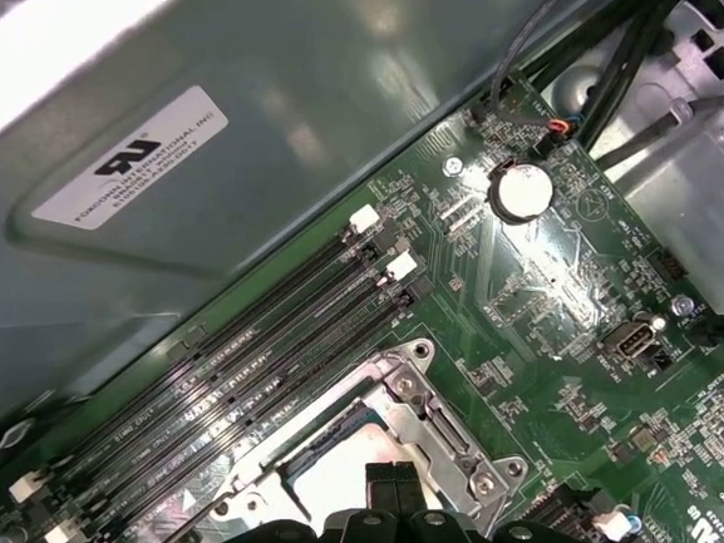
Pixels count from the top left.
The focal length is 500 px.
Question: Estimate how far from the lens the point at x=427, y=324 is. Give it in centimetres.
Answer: 18.5 cm.

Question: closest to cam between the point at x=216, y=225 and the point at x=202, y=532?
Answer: The point at x=216, y=225.

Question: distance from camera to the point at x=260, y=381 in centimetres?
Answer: 18.2 cm.

